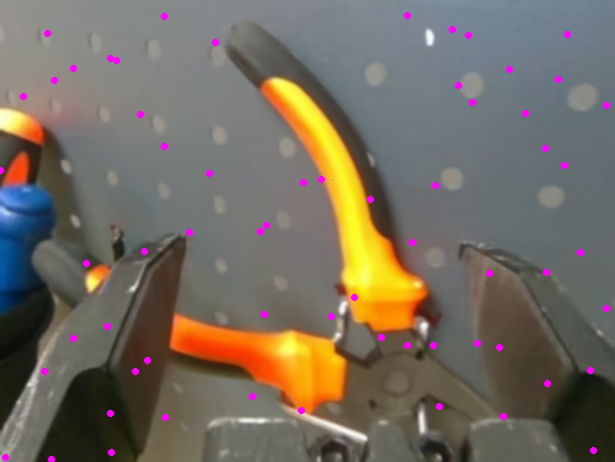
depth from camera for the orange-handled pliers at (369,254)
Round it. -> 14 centimeters
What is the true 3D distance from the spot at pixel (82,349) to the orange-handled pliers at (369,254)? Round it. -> 8 centimeters
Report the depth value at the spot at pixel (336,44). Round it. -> 13 centimeters
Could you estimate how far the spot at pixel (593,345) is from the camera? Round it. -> 8 centimeters
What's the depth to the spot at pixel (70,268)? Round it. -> 13 centimeters
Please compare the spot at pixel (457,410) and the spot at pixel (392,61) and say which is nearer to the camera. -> the spot at pixel (392,61)
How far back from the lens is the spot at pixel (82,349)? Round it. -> 8 centimeters
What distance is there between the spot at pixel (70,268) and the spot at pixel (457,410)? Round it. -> 12 centimeters
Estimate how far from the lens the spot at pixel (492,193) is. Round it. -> 13 centimeters
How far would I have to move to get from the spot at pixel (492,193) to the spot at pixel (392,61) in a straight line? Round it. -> 4 centimeters
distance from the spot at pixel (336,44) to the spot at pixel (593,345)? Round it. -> 9 centimeters
